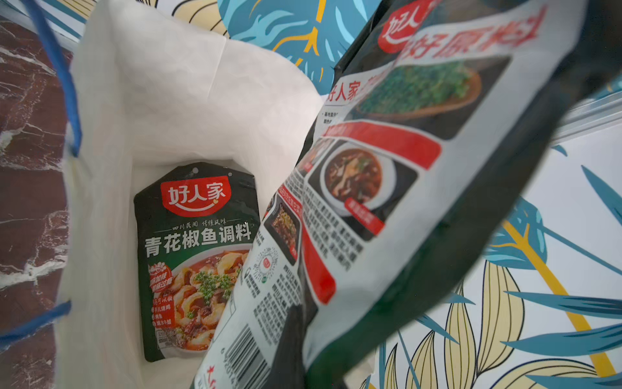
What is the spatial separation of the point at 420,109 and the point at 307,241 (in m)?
0.066

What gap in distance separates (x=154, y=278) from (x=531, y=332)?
556 mm

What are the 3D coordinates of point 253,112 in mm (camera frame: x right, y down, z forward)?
(-61, -86, 255)

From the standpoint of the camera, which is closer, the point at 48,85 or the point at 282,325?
the point at 282,325

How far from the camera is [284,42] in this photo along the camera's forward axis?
1.086ft

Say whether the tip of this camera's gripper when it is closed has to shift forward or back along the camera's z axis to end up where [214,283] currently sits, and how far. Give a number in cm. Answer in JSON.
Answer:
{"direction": "forward", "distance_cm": 20.4}

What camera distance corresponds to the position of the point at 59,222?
11.43 inches

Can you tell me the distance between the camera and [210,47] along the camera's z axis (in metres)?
0.188

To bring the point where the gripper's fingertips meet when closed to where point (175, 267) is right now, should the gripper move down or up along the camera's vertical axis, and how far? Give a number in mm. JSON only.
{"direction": "down", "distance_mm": 47}

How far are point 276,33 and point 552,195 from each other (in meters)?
0.507

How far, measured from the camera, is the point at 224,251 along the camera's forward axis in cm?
31.0

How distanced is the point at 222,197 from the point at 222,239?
0.193 ft

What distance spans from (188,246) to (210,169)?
110 mm

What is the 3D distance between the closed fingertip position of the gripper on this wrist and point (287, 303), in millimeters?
13

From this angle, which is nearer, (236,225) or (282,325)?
(282,325)

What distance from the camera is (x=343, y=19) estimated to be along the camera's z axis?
29.6 cm

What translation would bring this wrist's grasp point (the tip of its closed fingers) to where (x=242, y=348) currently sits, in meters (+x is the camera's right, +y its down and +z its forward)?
(-0.032, 0.023, 0.015)

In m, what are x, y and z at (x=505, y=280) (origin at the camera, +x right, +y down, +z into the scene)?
(0.343, 0.142, 0.373)

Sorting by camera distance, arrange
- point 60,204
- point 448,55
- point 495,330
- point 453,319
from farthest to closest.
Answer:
point 453,319 → point 495,330 → point 60,204 → point 448,55

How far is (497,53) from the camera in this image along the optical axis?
60 mm

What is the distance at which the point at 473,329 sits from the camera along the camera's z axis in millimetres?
386

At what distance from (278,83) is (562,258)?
0.475 m

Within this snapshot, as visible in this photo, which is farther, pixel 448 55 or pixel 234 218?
pixel 234 218

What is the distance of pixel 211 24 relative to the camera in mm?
321

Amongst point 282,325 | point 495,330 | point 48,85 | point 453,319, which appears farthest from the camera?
point 453,319

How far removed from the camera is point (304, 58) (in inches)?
13.71

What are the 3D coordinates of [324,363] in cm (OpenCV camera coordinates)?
(0.6, 4.6, 6.3)
